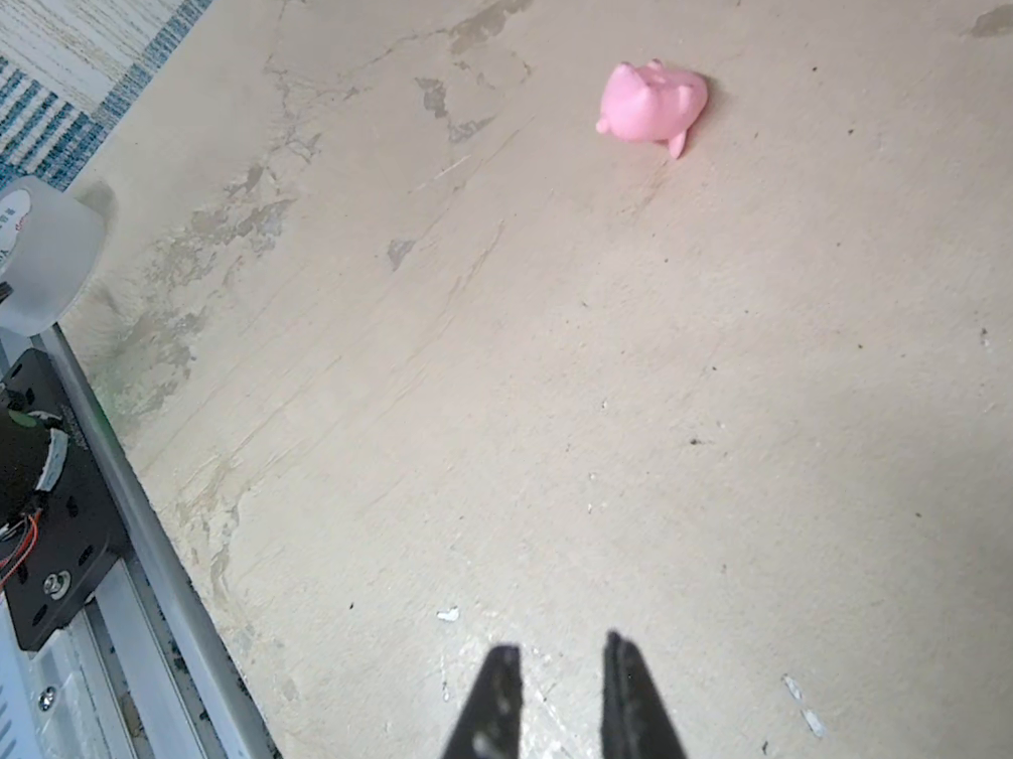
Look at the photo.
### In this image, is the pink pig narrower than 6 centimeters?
yes

